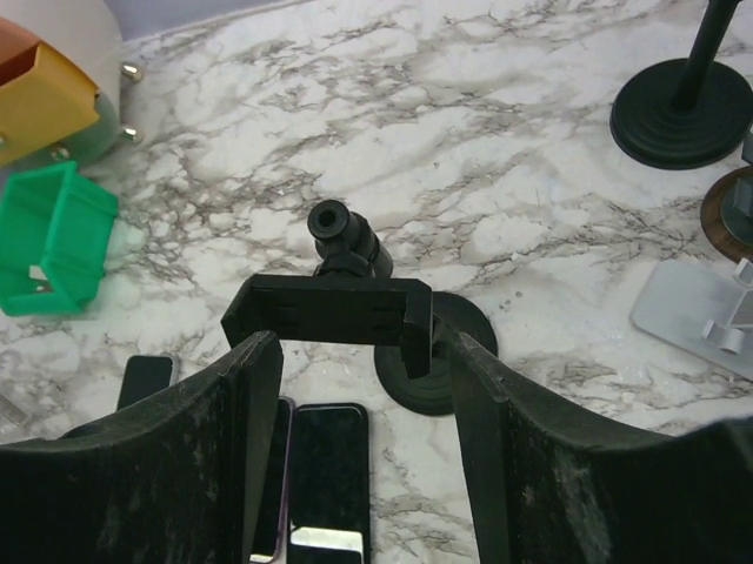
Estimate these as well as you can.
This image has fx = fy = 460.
To set a cup down as far from the phone stand @ (684,112) as possible, which side of the image should it go on, left or right? Return JSON.
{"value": "left"}
As the camera sees it, are both 'the gripper isn't left of the black phone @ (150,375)' and 'the black phone isn't right of the gripper' true? Return JSON.
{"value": "yes"}
